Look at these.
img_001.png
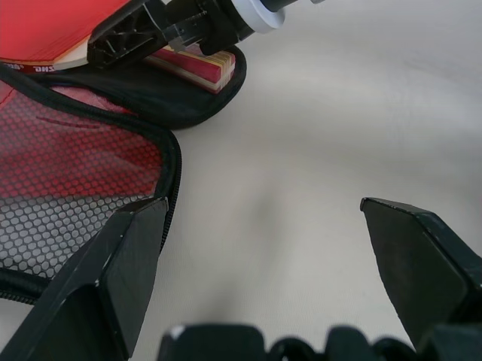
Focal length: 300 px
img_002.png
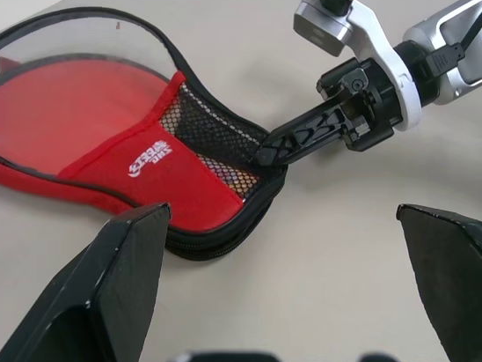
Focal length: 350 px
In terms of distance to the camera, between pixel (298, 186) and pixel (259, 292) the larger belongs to pixel (298, 186).
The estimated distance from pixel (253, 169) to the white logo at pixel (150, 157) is 0.076 m.
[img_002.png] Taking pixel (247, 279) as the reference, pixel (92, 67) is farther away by 0.124 m.
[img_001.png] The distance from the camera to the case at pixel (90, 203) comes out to 0.160 m.
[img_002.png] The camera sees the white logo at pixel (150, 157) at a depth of 0.259 m.
